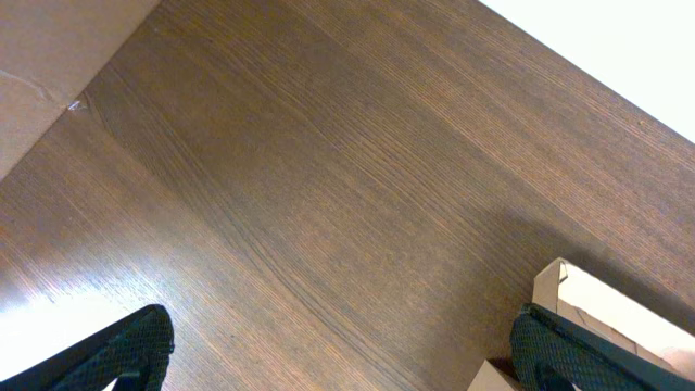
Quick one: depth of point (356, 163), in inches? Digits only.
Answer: 16.6
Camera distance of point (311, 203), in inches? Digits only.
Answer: 16.5
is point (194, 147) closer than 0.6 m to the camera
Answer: yes
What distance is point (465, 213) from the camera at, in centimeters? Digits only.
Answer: 40.1
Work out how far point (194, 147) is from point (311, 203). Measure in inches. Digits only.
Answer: 6.6
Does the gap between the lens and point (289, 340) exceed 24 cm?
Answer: yes
